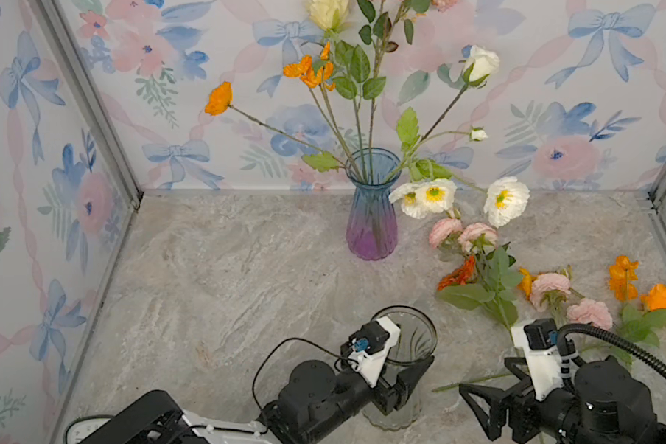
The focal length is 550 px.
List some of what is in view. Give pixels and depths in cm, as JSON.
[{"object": "yellow rose stem", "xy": [329, 10], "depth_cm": 89.2}, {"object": "blue purple glass vase", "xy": [373, 220], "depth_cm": 105.1}, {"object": "white rose bud stem", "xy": [480, 63], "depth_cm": 83.6}, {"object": "small white flower spray", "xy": [432, 186], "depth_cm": 68.4}]
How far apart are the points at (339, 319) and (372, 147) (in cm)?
32.3
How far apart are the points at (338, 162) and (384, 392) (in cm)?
41.2
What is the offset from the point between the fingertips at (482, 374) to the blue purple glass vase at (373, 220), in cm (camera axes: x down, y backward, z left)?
-22.8, -29.5, 14.7
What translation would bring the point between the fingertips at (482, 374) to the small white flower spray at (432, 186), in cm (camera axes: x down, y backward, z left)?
-24.9, 7.2, 7.8
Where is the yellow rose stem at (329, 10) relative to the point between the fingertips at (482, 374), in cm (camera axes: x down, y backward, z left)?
-55.8, -13.6, 21.9
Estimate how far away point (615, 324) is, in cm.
100.1
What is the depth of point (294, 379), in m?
0.66
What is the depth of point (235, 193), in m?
1.24
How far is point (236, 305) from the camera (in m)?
1.05
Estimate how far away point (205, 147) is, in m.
1.18
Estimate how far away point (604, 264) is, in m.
1.11
